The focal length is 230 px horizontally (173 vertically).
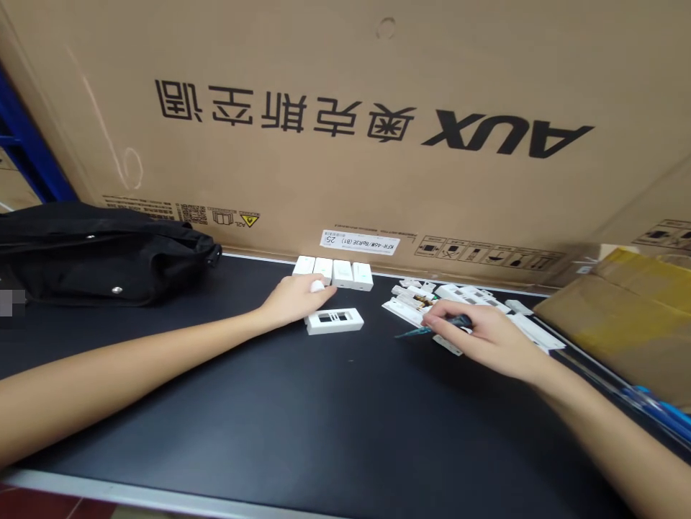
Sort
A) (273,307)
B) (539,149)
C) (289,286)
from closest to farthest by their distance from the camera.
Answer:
(273,307) → (289,286) → (539,149)

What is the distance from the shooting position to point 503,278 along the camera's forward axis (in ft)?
1.705

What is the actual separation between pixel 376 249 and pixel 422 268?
0.109m

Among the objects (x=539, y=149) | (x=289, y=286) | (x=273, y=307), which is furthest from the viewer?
(x=539, y=149)

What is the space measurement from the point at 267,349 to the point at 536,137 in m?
0.495

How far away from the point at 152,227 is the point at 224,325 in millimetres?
203

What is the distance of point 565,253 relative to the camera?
0.487 meters

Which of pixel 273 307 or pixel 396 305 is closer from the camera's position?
pixel 273 307

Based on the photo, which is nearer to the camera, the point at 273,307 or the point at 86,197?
the point at 273,307

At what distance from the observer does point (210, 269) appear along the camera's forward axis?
37.2cm

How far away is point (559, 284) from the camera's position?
1.756 feet

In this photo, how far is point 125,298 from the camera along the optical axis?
0.271 meters

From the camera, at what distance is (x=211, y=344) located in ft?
0.721

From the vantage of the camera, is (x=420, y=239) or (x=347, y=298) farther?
(x=420, y=239)

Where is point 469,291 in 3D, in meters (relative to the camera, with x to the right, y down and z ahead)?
(0.224, 0.077, 0.471)

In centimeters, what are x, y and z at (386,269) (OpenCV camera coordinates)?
(7.8, 2.6, 47.9)

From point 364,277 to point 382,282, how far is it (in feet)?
0.155

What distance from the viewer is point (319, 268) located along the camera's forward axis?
1.398 feet

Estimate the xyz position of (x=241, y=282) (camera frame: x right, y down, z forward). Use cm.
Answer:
(-20.8, 6.3, 43.1)

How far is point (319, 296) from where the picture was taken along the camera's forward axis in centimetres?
31.4

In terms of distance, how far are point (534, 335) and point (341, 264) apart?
334mm

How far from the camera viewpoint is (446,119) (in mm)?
322

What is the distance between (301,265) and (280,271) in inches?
4.43
